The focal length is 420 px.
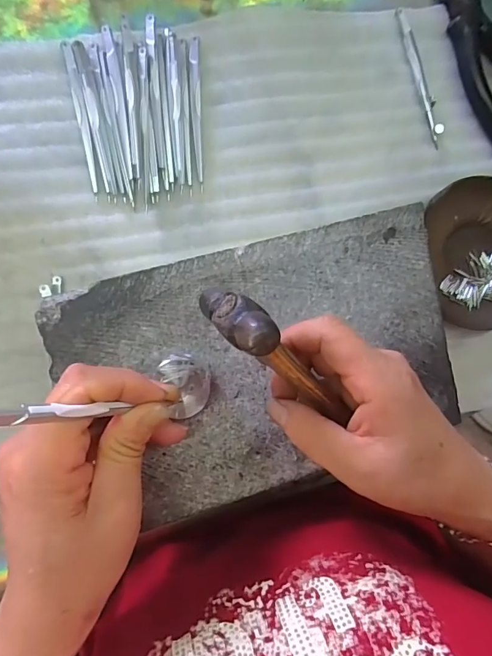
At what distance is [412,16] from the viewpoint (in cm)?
33.0

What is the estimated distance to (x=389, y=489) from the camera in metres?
0.203

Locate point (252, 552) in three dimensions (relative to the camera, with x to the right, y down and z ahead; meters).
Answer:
(0.004, 0.146, 0.272)

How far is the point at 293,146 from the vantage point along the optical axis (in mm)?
317

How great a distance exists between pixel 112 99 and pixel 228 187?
0.099m

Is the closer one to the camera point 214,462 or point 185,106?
point 214,462

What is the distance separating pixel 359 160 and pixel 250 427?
0.219 meters

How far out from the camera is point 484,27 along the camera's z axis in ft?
1.092

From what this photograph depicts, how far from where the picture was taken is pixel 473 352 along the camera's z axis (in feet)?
1.152

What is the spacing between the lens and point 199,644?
205mm

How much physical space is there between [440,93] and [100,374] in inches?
13.32

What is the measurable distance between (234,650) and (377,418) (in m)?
0.131

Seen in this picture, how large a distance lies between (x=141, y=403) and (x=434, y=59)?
0.348 m

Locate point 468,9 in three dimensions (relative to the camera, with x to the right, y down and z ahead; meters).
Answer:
(0.174, -0.249, 0.328)

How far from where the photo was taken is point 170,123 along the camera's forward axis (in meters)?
0.297

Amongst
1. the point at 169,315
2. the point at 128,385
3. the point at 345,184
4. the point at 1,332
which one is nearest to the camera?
the point at 128,385

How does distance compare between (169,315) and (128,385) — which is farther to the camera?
(169,315)

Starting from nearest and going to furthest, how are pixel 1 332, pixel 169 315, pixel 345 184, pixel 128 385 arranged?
pixel 128 385 < pixel 169 315 < pixel 1 332 < pixel 345 184

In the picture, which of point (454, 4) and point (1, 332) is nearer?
point (1, 332)

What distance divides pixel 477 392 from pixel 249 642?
0.268 metres

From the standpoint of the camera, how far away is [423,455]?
0.199 m

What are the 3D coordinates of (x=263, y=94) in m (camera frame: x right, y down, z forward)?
(0.013, -0.173, 0.312)

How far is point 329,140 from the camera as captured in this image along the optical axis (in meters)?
0.322
